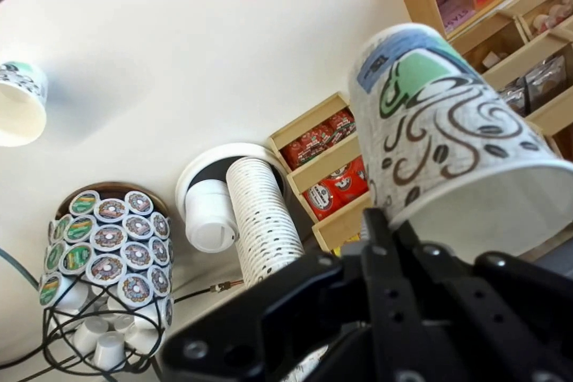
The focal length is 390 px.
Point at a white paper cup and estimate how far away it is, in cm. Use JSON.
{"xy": [435, 127], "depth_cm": 14.6}
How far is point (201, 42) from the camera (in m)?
0.60
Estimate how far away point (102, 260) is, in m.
0.55
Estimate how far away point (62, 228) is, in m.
0.62
